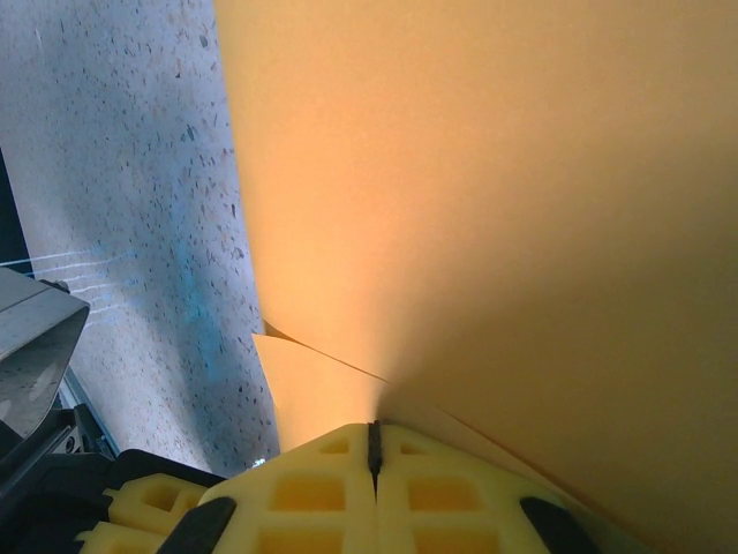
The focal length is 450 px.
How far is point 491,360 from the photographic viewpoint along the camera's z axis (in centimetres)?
6.9

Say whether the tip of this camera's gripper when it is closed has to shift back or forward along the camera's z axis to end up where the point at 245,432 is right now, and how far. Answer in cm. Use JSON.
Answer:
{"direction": "forward", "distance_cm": 6.0}

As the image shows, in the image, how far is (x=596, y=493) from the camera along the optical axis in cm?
6.2

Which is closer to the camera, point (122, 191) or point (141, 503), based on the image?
point (141, 503)

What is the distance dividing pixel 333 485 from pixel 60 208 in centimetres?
33.5

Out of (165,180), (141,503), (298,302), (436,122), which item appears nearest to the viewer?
(436,122)

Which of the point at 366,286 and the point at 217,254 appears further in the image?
the point at 217,254

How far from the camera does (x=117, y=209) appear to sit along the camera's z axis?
0.207 metres

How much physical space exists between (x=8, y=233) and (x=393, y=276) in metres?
0.631

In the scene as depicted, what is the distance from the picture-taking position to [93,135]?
20.8 centimetres

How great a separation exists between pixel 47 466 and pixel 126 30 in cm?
14.1

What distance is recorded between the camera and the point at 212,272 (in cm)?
14.2

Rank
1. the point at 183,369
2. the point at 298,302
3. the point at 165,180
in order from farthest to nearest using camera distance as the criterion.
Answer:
the point at 183,369 → the point at 165,180 → the point at 298,302

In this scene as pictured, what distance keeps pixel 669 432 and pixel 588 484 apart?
15 millimetres

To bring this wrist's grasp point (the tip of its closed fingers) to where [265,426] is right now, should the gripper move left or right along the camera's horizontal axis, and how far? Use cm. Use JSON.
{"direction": "left", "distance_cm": 3.4}

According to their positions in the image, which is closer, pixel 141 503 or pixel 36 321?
pixel 36 321

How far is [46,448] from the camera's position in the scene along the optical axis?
15.1cm

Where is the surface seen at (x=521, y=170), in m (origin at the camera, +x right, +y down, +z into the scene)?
(0.019, -0.014, 0.058)

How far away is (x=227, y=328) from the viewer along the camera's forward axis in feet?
0.470

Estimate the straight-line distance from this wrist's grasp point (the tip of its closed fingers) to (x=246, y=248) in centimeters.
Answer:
6.2

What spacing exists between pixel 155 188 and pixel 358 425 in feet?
0.403

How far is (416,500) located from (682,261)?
0.151ft

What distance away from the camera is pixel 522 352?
0.211ft

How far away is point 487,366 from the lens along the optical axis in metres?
0.070

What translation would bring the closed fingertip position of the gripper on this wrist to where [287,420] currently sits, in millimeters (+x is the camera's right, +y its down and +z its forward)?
(-25, 4, 33)

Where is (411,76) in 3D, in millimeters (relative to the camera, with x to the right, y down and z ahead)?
(6, -31, 67)

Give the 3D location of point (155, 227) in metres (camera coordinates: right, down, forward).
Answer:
(-0.083, -0.021, 0.173)
